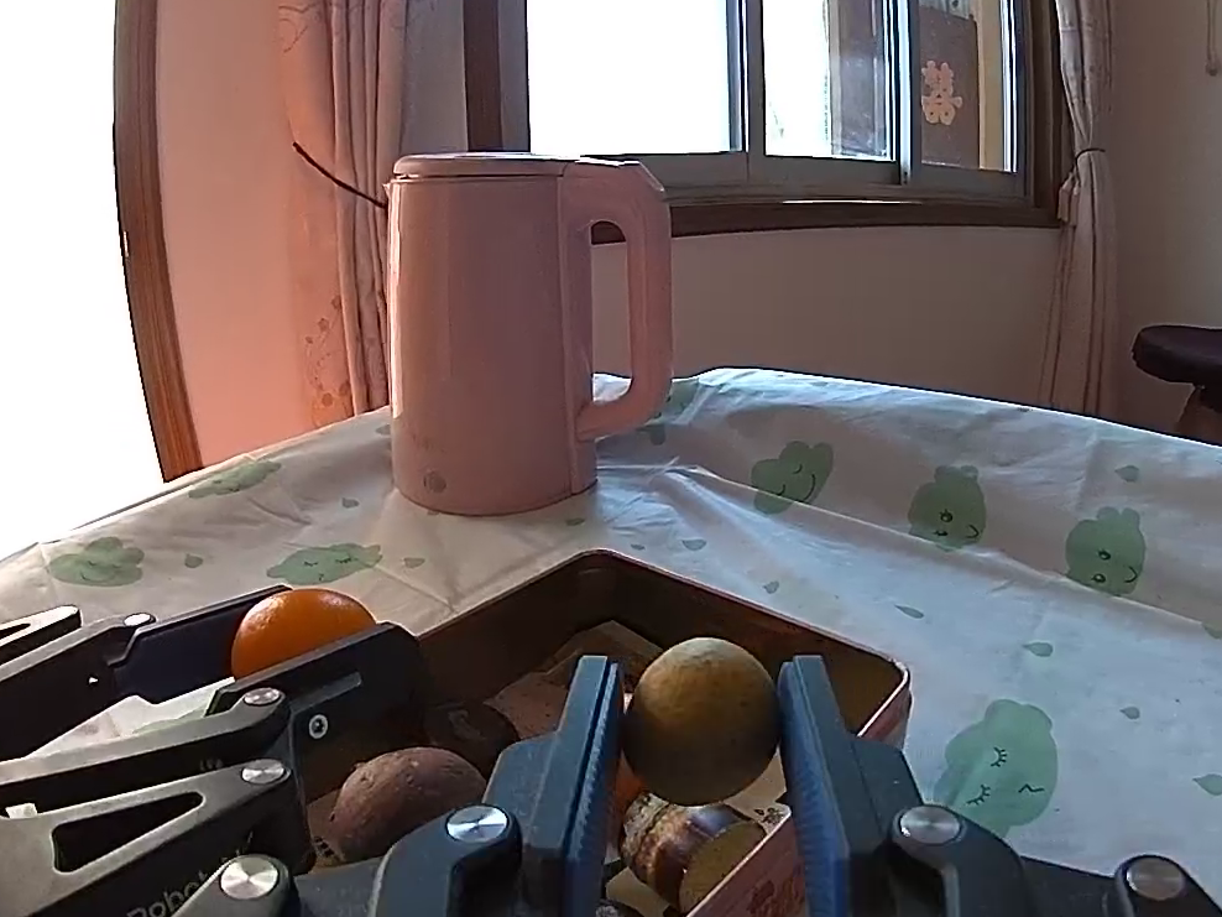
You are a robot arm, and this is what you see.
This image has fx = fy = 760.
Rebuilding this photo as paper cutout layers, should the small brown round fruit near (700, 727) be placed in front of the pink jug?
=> Yes
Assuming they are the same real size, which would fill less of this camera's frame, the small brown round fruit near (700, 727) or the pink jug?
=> The pink jug
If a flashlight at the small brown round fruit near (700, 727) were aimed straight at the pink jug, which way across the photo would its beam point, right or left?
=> Left
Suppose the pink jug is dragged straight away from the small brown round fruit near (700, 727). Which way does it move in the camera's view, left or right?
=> Left
